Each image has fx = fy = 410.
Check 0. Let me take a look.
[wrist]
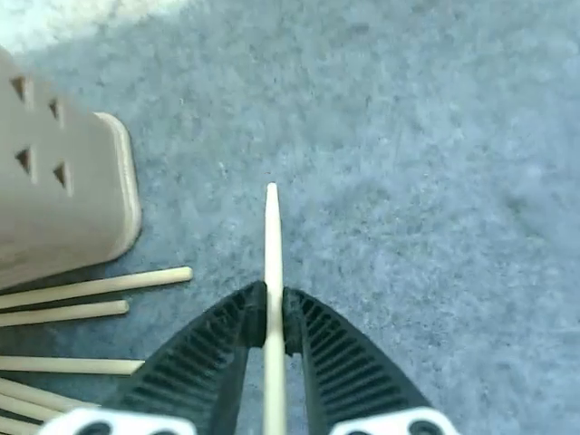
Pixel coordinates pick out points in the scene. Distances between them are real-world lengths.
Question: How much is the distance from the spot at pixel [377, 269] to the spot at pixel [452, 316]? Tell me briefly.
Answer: About 1.3 inches apart.

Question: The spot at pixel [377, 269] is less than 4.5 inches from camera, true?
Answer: no

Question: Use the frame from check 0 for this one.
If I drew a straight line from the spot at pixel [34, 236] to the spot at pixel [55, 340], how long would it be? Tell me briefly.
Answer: I'd say 2.5 inches.

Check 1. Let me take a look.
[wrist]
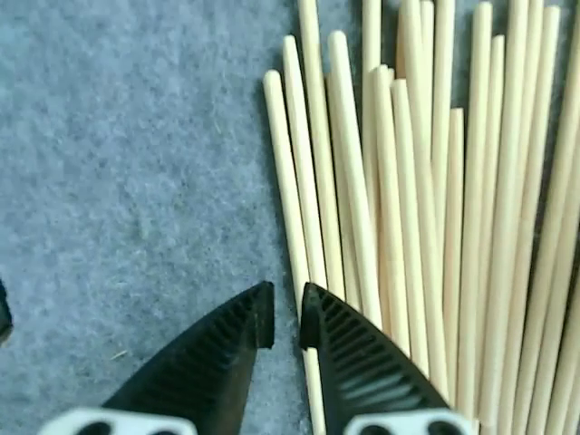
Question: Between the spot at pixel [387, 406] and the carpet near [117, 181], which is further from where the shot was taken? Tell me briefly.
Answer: It would be the carpet near [117, 181].

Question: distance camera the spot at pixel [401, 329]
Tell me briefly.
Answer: It's about 5.6 inches away.

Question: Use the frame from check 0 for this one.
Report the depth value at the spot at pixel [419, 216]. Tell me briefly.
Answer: 6.5 inches or so.

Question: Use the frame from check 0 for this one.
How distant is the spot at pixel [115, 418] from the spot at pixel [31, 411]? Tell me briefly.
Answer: Looks like 5.3 inches.

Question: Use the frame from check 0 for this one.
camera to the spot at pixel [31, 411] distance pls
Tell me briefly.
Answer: Around 6.7 inches.

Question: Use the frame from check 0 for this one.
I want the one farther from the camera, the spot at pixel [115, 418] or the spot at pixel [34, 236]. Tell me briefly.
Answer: It's the spot at pixel [34, 236].

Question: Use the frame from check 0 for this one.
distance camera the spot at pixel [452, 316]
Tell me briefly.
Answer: Looks like 6.1 inches.

